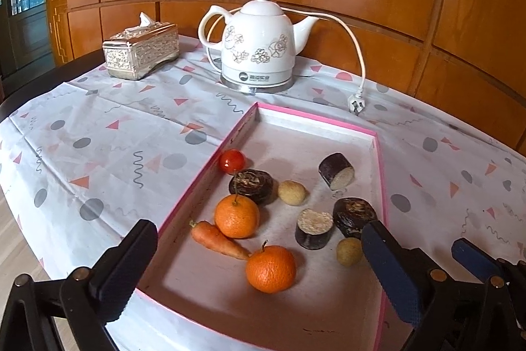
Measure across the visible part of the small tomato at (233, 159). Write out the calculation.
Real size: about 3.1 cm
Opposite edges: (218, 167), (244, 155)
Apparent size = sqrt((244 - 218)^2 + (167 - 155)^2) = 29 px
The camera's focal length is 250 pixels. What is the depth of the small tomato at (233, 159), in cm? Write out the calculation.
Distance from the camera = focal length * real size / apparent size = 250 * 3.1 / 29 = 26.7 cm
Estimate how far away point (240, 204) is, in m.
0.205
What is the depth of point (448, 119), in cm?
44.9
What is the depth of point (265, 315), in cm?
15.8
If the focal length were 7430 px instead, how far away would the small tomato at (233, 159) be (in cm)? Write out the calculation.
Distance from the camera = focal length * real size / apparent size = 7430 * 3.1 / 29 = 794.2 cm
